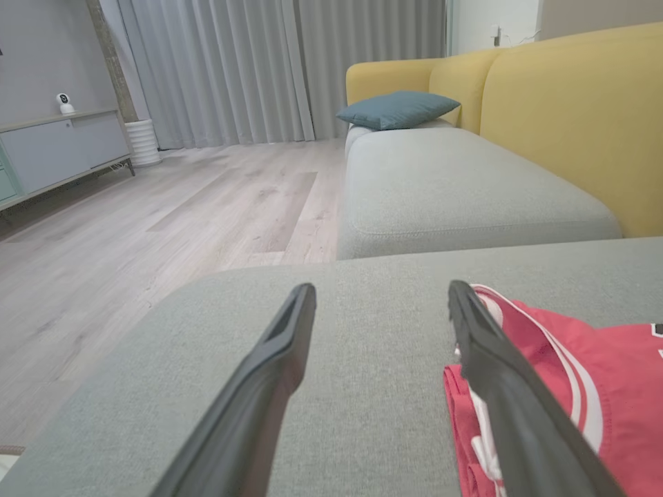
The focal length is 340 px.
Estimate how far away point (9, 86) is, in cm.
190.3
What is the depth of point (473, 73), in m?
1.576
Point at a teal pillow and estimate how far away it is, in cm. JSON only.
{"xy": [402, 109], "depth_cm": 161.4}
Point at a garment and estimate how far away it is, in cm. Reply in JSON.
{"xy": [651, 387], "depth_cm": 19.5}
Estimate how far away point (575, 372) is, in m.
0.212
